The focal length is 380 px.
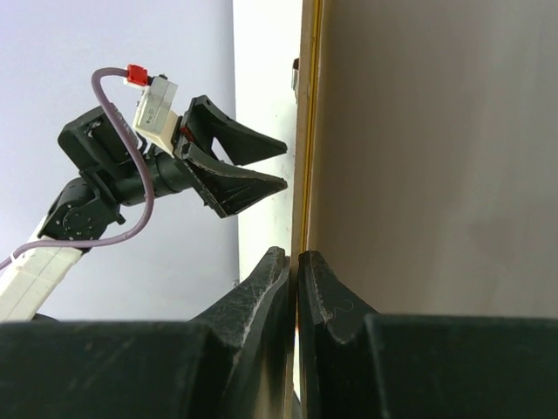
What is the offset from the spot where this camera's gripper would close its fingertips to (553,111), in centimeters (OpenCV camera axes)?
(11.9, -6.3, 1.4)

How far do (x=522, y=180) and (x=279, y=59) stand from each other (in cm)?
42.2

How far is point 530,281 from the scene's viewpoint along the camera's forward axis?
0.179m

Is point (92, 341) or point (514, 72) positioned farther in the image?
point (514, 72)

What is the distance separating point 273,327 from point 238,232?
0.875 meters

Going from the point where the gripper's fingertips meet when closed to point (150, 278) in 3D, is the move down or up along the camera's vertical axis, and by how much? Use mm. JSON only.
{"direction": "down", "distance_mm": 145}

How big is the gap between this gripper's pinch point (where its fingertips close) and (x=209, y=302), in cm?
87.8

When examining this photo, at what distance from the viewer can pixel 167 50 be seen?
32.22 inches

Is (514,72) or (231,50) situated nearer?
(514,72)

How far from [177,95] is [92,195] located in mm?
455

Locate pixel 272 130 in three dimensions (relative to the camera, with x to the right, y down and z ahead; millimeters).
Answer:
(-9, -122, 586)

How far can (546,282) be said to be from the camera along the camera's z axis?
171 mm

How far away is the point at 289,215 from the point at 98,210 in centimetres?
23.9

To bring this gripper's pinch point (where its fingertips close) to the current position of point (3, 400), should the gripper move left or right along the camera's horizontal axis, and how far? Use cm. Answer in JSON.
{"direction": "left", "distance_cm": 2.7}

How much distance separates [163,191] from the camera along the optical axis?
1.494ft

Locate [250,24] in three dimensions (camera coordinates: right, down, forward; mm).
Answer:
(-51, -334, 687)

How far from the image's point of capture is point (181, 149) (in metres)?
0.398

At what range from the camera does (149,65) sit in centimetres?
81.6

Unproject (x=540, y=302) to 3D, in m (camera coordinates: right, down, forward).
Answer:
(0.126, 0.045, 0.174)

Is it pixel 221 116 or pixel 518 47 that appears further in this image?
pixel 221 116

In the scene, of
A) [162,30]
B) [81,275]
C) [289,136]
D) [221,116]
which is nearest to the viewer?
[221,116]

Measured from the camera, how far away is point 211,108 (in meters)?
0.449

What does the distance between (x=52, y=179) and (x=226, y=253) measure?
1.347 ft

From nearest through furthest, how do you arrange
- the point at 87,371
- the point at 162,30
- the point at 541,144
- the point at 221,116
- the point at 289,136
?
the point at 87,371
the point at 541,144
the point at 221,116
the point at 289,136
the point at 162,30

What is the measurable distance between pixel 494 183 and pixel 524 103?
4.3cm

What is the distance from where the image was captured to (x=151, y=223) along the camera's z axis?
88.8cm

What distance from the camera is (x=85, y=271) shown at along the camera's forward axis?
87.1cm
